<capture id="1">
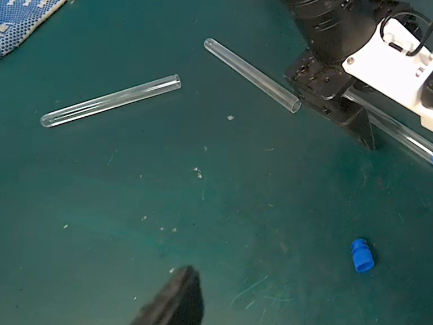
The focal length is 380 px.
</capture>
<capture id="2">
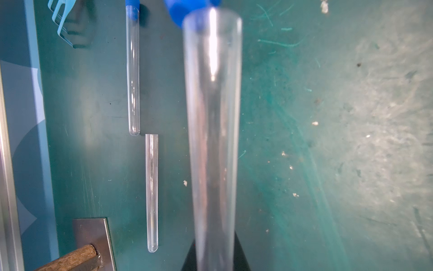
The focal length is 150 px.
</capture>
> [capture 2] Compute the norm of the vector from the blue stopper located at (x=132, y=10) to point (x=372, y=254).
A straight line from the blue stopper located at (x=132, y=10) to point (x=372, y=254) would be 31.9 centimetres long.
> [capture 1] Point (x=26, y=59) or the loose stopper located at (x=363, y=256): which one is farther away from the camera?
Between point (x=26, y=59) and the loose stopper located at (x=363, y=256), the more distant from the lens is point (x=26, y=59).
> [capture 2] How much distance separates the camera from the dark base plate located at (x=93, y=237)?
The dark base plate located at (x=93, y=237) is at a depth of 28.4 centimetres.
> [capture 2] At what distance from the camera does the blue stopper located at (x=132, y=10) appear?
The photo places the blue stopper located at (x=132, y=10) at a depth of 18.6 centimetres.
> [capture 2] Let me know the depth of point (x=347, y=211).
The estimated depth of point (x=347, y=211) from the camera is 11.0 centimetres.
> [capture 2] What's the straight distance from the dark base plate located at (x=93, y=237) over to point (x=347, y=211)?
The dark base plate located at (x=93, y=237) and point (x=347, y=211) are 38.4 centimetres apart.
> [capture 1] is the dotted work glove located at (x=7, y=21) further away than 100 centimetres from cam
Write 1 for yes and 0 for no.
0
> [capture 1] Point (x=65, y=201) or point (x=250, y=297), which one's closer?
Depth-wise, of point (x=250, y=297) and point (x=65, y=201), the nearer is point (x=250, y=297).
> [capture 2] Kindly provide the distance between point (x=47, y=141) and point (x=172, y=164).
The segment joining point (x=47, y=141) and point (x=172, y=164) has a length of 40.3 centimetres.
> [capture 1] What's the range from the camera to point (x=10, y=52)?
In camera coordinates, point (x=10, y=52) has a depth of 58.2 centimetres.
